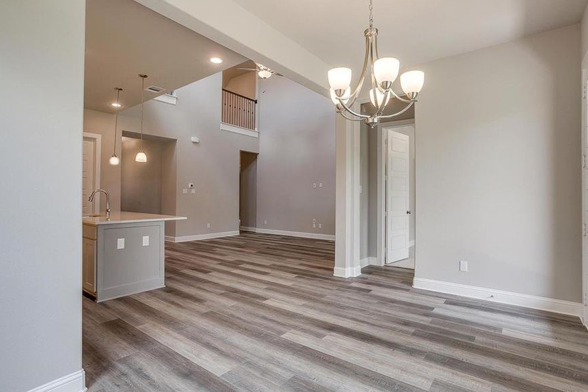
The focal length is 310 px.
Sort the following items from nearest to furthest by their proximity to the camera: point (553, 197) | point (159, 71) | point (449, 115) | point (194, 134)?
point (553, 197)
point (449, 115)
point (159, 71)
point (194, 134)

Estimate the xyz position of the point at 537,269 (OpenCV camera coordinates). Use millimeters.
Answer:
(2532, 761, 3222)

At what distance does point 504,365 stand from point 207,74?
4631 millimetres

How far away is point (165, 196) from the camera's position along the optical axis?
7.86m

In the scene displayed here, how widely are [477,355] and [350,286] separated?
6.18 feet

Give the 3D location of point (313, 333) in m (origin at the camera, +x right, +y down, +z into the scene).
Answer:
(0.17, 1.18, 2.65)

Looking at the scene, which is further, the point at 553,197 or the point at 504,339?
the point at 553,197

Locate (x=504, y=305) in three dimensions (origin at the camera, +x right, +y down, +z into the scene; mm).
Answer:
(2270, 1177, 3330)

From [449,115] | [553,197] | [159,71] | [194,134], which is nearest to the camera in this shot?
[553,197]

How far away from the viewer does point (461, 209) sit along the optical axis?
3.68 metres

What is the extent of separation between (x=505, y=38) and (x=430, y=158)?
1456 millimetres

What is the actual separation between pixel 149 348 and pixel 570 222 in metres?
4.01

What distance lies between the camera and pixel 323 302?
3.44 m

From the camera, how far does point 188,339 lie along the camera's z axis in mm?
2534

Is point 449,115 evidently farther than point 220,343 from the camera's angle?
Yes

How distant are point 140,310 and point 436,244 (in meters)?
3.48

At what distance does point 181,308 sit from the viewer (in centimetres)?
324

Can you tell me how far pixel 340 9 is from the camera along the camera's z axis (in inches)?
112

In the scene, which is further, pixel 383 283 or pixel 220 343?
pixel 383 283

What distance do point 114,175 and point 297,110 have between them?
193 inches

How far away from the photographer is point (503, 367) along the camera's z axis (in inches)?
83.4

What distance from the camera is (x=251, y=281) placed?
4.24 meters

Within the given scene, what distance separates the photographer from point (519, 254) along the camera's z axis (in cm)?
332
